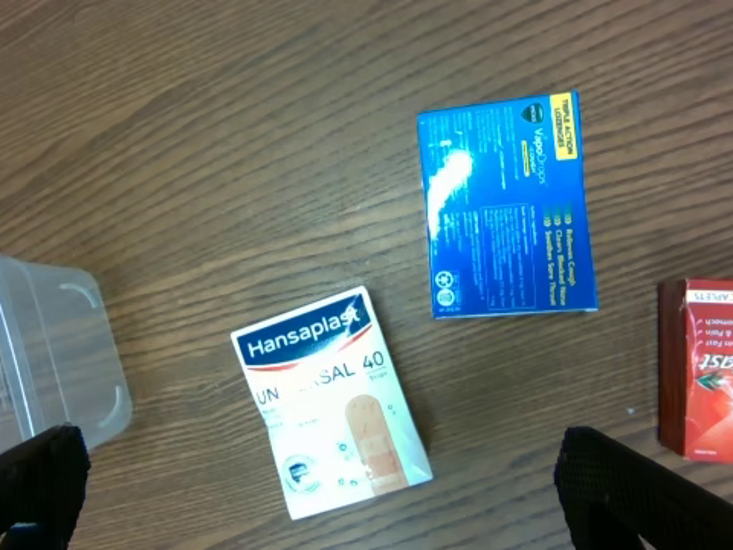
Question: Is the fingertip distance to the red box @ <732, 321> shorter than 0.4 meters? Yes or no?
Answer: Yes.

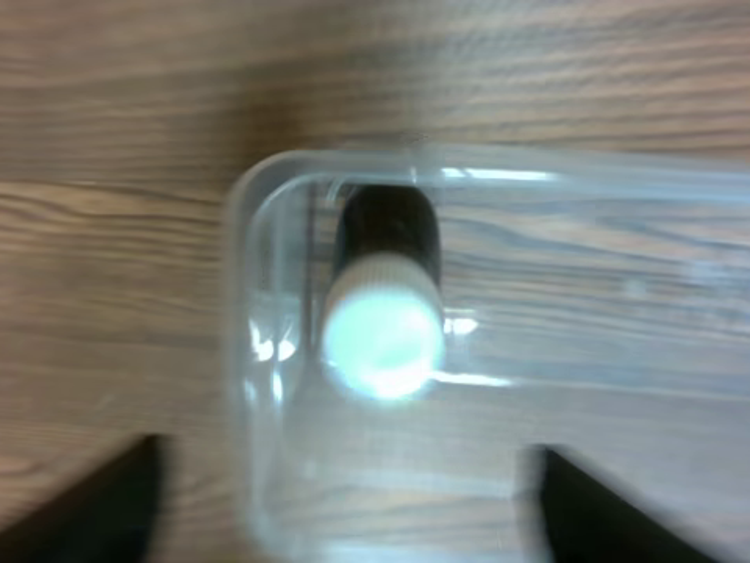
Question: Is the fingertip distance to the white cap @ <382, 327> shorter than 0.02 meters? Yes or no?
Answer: No.

